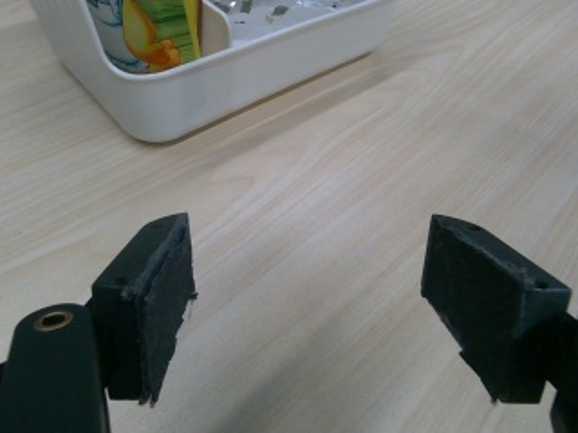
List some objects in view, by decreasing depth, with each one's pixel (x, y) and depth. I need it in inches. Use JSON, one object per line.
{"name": "white plastic bin", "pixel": [232, 74], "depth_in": 8.3}
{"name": "yellow green snack package", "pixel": [139, 36], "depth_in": 7.3}

